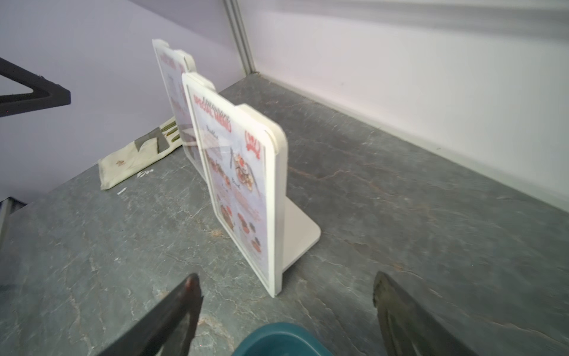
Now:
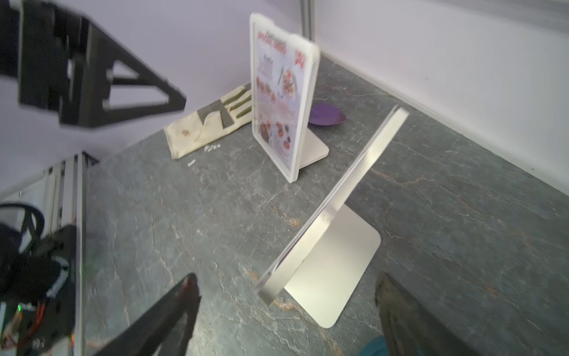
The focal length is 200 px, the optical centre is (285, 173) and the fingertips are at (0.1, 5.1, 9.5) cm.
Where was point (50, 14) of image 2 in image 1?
out of view
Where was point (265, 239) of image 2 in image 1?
[185, 255]
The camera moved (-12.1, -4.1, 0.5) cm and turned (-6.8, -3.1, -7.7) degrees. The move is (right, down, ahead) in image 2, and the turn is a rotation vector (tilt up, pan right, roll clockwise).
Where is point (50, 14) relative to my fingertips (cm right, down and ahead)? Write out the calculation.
In image 1: out of view, so can't triangulate
Depth ≈ 12.6 cm
Right of the camera ≈ -14.9 cm
Down from the camera ≈ -9.3 cm
From the fingertips = (right, down, depth) - fingertips = (-14.9, -9.3, 12.6) - (0.1, 5.1, 9.5) = (-15.0, -14.4, 3.1) cm
If I closed now, would that point be between the fingertips? no
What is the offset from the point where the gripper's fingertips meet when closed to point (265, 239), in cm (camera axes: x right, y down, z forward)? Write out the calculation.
In image 1: (185, 255)
Lens distortion: small
Corrected for the turn = (185, 255) rotated by (6.8, 3.1, 7.7) degrees = (194, 214)
Shift in x = 194 - 265 = -71 px
Pixels from centre = 194 - 285 = -91 px
Depth = (focal length * move right - pixels from centre * move ahead) / shift = (200 * (-12.1) - (-91) * 0.5) / (-71) = (-2420 - (-45.5)) / (-71) = -2374.5 / (-71) = 33.4 cm
Right of the camera ≈ -3.3 cm
Down from the camera ≈ 10.3 cm
From the fingertips = (right, down, depth) - fingertips = (-3.3, 10.3, 33.4) - (0.1, 5.1, 9.5) = (-3.4, 5.2, 23.9) cm
If I closed now, would that point be between the fingertips? no
